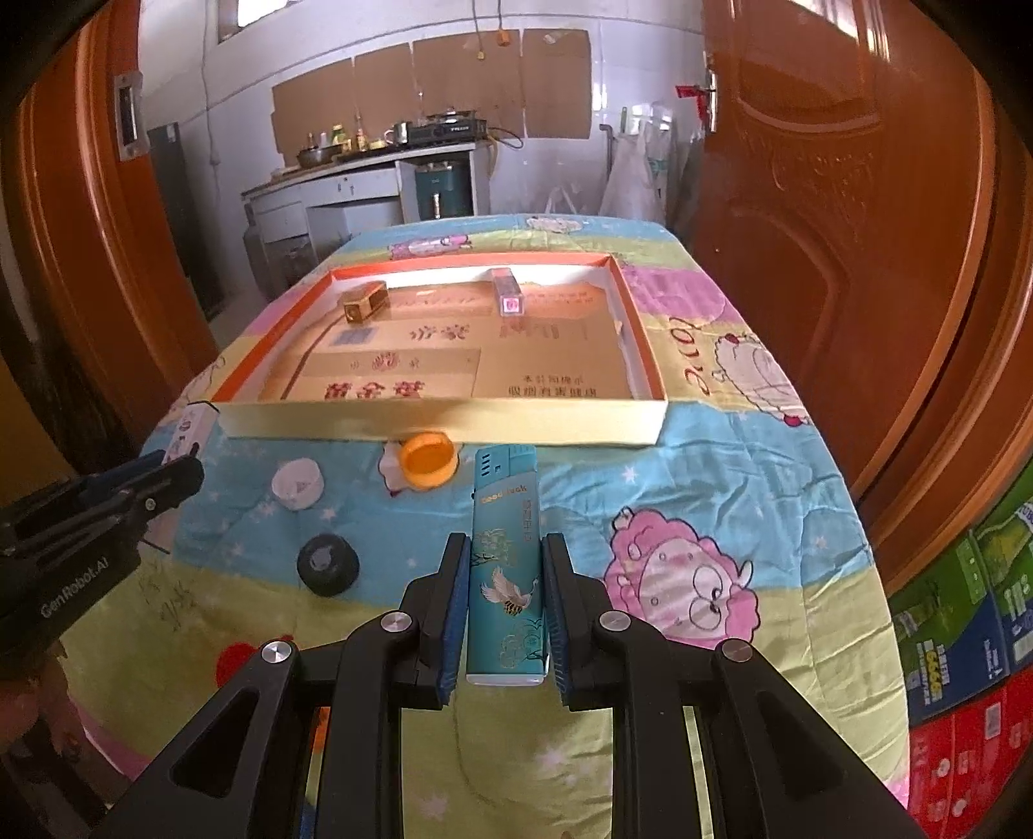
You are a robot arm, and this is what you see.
Operator: If this photo were mirrored left-to-right, would the white cap at (297, 483) then appear to the right of the teal lighter?
Robot: Yes
Operator: Which way should the wrist shift in the image, right or left, to go from hovering above the black cap at (327, 563) to hovering above the teal lighter?
Robot: Right
